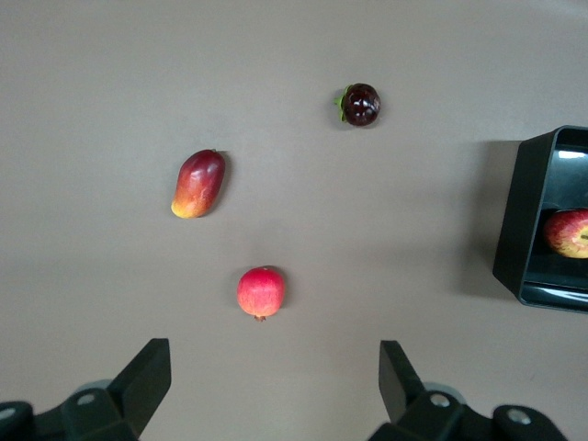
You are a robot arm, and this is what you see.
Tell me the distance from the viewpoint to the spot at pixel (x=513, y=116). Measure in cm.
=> 54.3 cm
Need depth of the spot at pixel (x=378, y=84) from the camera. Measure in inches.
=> 21.8 in
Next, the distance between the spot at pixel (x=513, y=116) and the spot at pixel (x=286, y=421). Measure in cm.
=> 64.8 cm
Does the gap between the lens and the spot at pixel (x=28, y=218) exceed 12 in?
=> yes
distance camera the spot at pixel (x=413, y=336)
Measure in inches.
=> 24.0 in
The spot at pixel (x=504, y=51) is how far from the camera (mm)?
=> 530 mm
